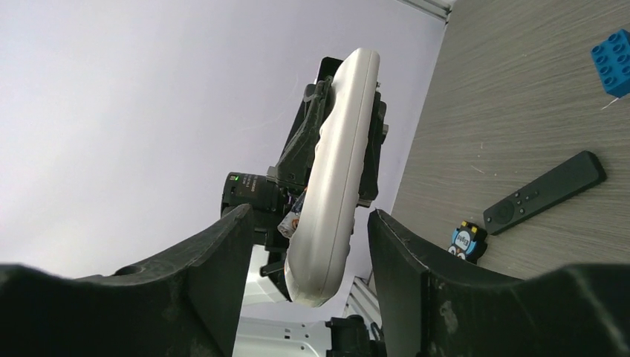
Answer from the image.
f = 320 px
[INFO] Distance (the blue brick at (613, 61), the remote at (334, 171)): 14.9 in
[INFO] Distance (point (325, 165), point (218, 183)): 25.8 in
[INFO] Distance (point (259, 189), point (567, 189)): 12.9 in
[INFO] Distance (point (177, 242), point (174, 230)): 1.1 in
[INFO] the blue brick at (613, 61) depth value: 13.0 in
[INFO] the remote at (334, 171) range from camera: 5.2 in
